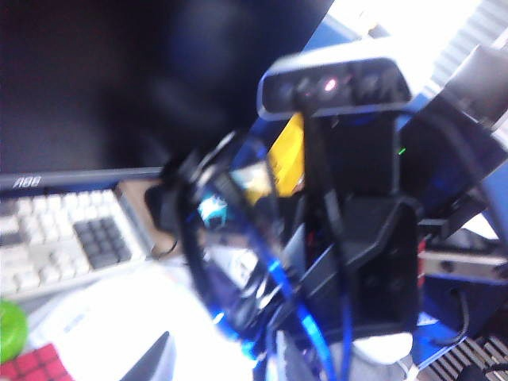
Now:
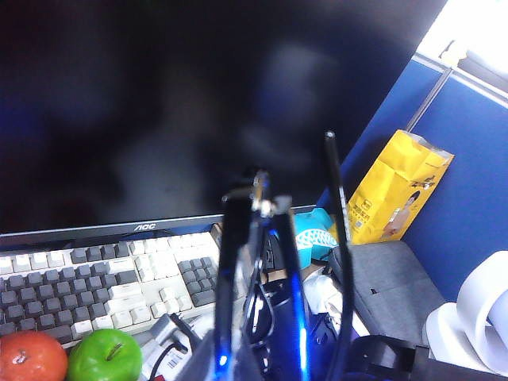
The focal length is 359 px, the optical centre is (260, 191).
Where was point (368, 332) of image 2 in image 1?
hidden
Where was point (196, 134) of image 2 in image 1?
[87, 77]
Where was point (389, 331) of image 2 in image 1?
hidden
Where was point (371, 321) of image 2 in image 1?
hidden
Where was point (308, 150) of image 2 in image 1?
[218, 107]
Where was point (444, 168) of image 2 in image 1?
hidden
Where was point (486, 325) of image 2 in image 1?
hidden
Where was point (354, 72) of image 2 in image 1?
[266, 27]
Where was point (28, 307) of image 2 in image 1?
out of view
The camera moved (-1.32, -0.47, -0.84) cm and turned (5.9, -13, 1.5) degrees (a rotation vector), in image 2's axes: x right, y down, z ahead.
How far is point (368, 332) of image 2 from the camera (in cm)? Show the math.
In image 1: hidden, so can't triangulate
Depth by eye ≈ 60.0 cm
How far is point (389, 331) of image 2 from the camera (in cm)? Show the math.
In image 1: hidden, so can't triangulate
Depth by eye ≈ 59.3 cm
